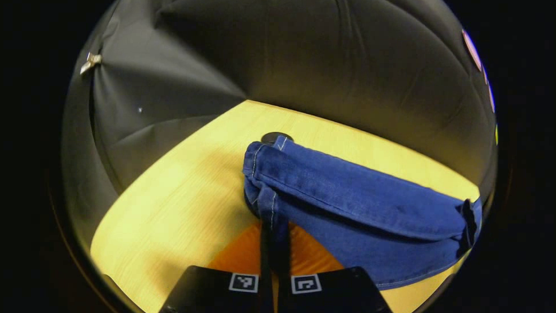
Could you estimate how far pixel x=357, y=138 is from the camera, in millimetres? 326
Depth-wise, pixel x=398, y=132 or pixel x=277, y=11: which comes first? pixel x=277, y=11
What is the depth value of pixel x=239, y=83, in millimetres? 348
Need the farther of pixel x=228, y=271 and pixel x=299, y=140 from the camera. pixel x=299, y=140
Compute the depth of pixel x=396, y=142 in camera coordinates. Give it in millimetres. 336
